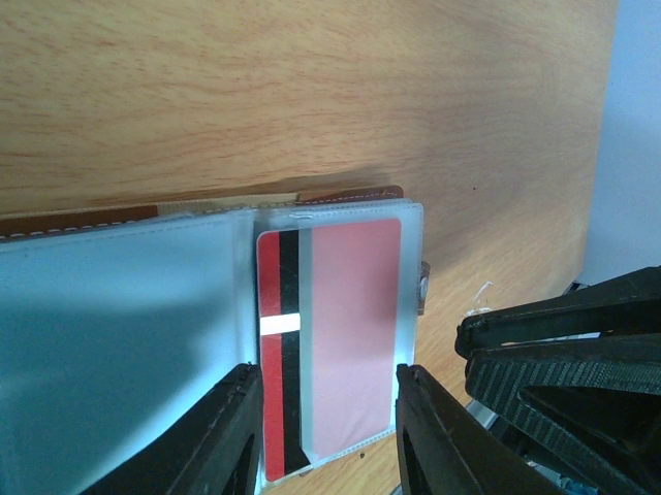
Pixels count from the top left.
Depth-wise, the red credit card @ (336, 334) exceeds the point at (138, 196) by 1.4 inches.
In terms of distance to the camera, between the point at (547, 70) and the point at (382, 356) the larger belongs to the point at (547, 70).
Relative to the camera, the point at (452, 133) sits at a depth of 8.2 inches.
